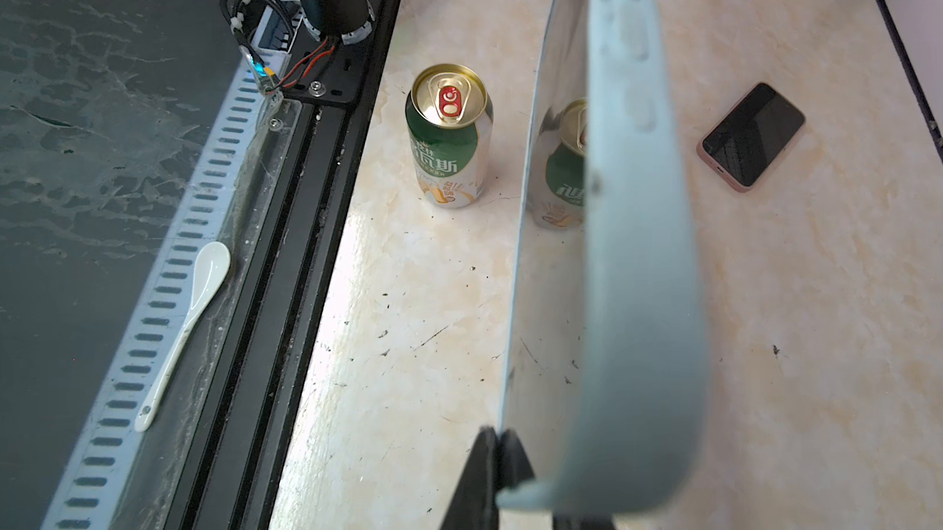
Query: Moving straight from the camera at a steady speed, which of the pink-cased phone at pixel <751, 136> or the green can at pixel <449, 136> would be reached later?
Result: the pink-cased phone
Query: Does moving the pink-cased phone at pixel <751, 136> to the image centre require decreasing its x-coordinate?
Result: yes
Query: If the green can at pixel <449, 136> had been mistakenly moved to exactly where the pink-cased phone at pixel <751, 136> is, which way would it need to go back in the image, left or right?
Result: left
